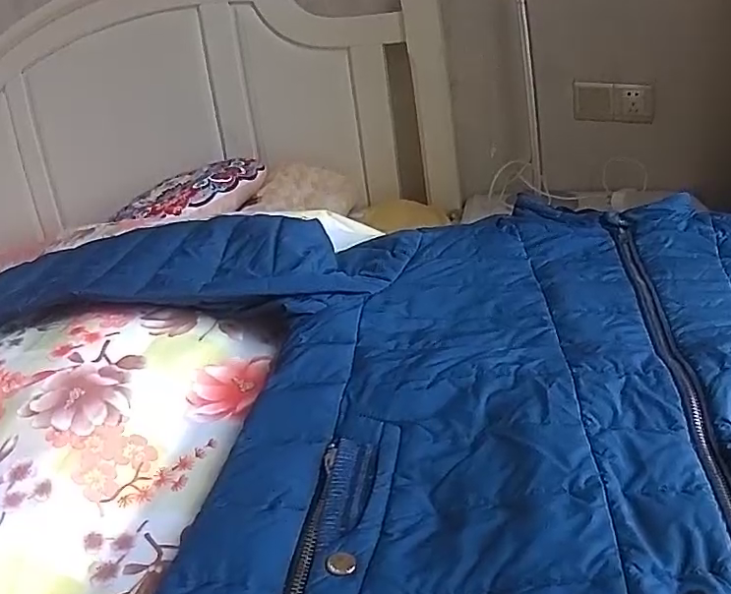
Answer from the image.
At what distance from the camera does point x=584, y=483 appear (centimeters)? I'd say 26.2 centimeters.
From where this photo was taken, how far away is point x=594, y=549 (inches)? The depth is 8.7 inches.
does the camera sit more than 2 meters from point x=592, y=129 no
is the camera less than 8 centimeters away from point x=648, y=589 no
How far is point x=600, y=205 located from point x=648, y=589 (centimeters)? Somewhere around 107.1 centimeters.
